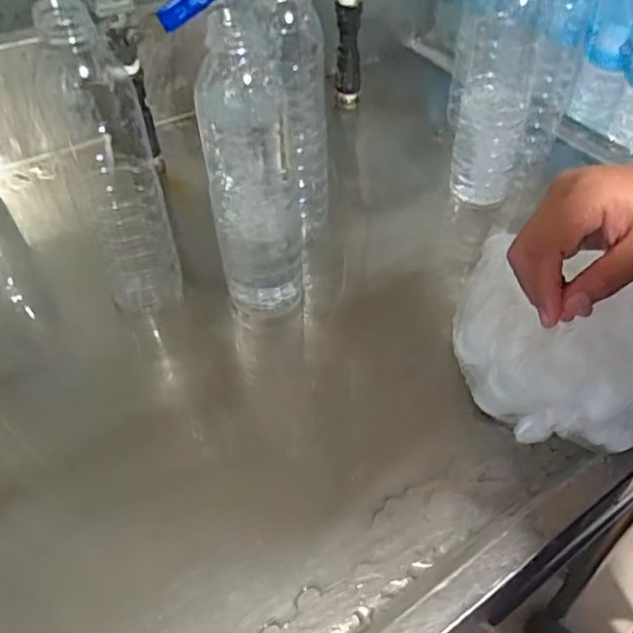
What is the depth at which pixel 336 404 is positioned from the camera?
0.468 metres

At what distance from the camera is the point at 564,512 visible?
1.237 feet

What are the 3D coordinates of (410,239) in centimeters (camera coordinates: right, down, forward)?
(9.2, -7.0, 60.2)

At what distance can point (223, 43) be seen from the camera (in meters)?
0.395

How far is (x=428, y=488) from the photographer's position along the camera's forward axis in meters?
0.400

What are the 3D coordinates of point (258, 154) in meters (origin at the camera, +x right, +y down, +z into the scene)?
(-0.036, -0.105, 0.455)

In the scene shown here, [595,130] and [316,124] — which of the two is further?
[595,130]

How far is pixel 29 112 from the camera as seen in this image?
2.175 ft

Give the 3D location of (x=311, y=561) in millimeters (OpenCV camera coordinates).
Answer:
(-3, 151, 367)

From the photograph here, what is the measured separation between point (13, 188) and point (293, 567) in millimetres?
469

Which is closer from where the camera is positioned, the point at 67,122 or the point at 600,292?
the point at 600,292

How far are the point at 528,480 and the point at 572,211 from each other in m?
0.186

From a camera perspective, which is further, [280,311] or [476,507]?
[280,311]

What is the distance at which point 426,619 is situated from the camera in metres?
0.329

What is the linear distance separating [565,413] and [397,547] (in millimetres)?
139

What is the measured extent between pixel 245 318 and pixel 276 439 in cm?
12.1

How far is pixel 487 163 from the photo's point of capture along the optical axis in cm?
59.3

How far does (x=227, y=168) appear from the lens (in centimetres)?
45.6

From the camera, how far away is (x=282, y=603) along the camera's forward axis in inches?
13.71

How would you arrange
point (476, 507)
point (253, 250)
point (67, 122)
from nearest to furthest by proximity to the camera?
point (476, 507), point (253, 250), point (67, 122)

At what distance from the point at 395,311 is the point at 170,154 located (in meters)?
0.328

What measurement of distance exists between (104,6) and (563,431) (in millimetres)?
494

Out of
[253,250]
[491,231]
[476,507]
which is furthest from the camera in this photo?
[491,231]
